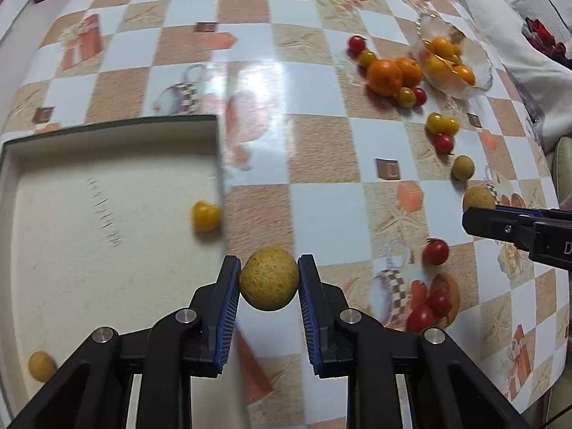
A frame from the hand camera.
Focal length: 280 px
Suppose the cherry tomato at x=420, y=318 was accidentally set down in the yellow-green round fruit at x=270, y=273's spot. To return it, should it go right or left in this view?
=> right
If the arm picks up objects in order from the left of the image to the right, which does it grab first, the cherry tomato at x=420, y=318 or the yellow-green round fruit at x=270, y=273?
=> the yellow-green round fruit
